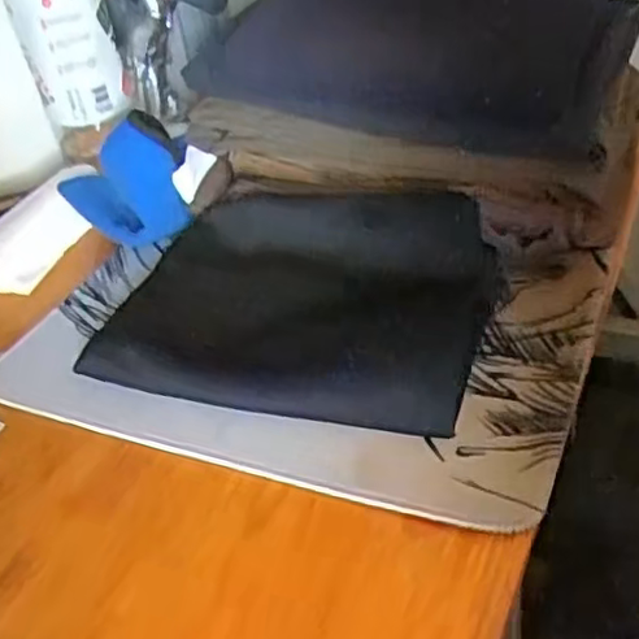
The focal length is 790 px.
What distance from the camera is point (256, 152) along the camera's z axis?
705 millimetres

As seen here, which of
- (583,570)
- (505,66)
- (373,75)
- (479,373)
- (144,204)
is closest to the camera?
(479,373)

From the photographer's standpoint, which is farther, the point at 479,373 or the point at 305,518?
the point at 479,373

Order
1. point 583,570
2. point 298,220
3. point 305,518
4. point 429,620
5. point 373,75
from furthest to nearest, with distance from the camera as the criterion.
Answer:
point 583,570
point 373,75
point 298,220
point 305,518
point 429,620

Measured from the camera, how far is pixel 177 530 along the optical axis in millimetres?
477

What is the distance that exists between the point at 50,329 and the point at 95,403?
0.388ft

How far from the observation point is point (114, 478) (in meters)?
0.515

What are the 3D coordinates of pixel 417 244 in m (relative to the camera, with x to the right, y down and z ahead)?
(0.075, -0.057, 0.595)

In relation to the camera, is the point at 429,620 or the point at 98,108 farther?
the point at 98,108

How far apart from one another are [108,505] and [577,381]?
1.018 feet

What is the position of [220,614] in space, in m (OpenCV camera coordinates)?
(-0.053, 0.156, 0.428)

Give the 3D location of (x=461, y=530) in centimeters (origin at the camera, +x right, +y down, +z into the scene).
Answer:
(7.9, 11.6, 44.0)

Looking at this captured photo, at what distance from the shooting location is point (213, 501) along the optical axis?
1.596 feet

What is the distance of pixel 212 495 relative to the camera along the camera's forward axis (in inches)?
19.28

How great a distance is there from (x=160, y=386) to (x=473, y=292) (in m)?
0.247

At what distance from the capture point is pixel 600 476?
1031 mm

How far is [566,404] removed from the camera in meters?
0.502

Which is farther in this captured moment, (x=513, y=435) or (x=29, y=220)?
(x=29, y=220)

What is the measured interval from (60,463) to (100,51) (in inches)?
15.05

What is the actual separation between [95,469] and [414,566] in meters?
0.221

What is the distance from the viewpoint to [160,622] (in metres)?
0.428

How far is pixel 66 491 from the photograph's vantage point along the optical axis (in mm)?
513

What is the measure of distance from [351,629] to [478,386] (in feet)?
0.597
